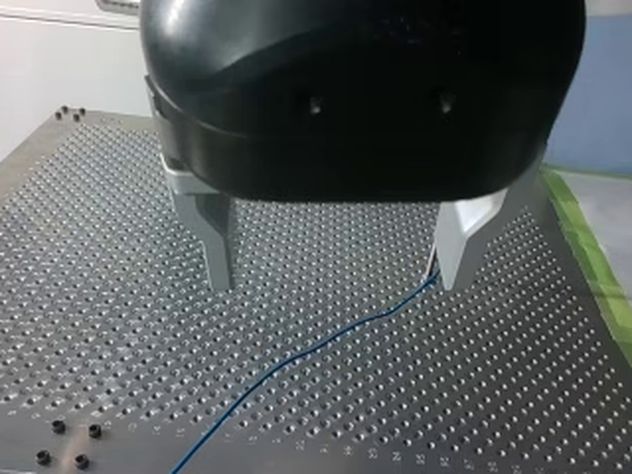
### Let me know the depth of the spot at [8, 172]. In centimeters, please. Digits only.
82.2

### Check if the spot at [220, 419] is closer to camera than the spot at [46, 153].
yes

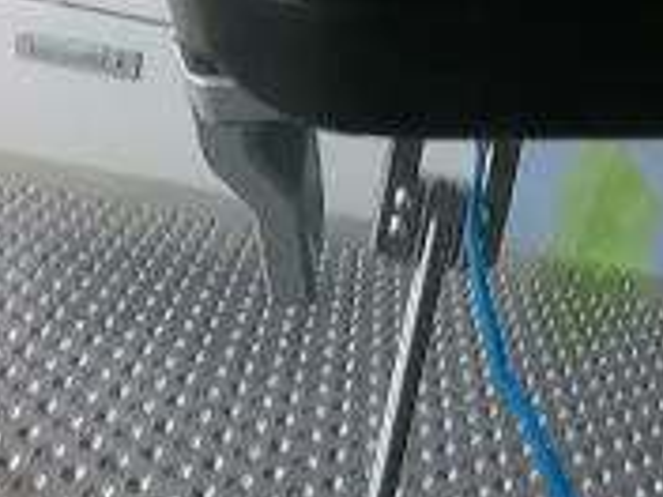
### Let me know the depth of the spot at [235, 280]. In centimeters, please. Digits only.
55.3

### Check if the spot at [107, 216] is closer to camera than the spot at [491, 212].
no

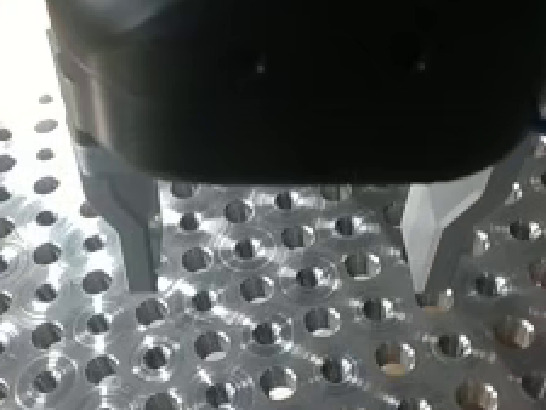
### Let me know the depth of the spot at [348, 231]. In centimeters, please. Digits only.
20.3

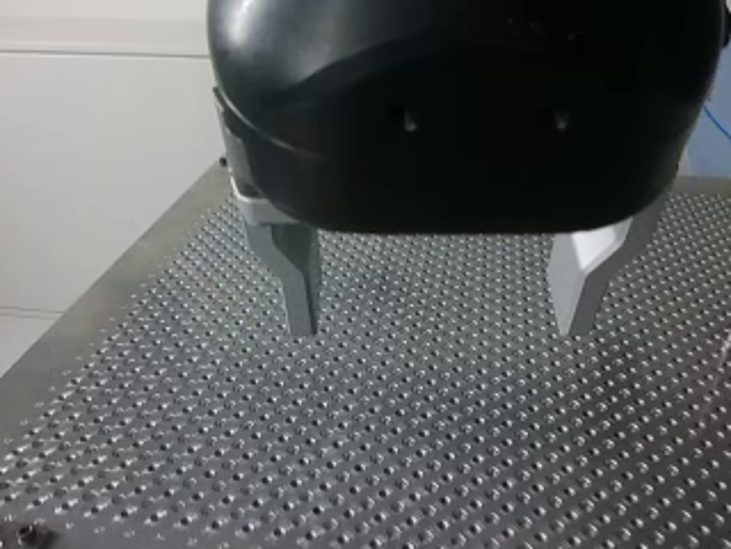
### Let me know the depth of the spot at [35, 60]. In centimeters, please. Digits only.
152.0

